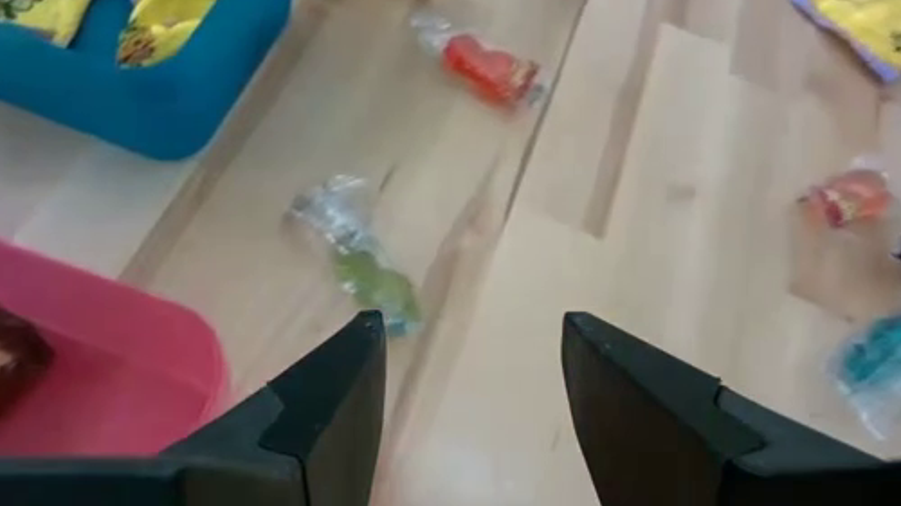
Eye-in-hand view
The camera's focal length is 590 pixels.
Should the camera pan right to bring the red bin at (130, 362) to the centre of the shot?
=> No.
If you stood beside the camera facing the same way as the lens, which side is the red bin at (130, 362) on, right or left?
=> Left.
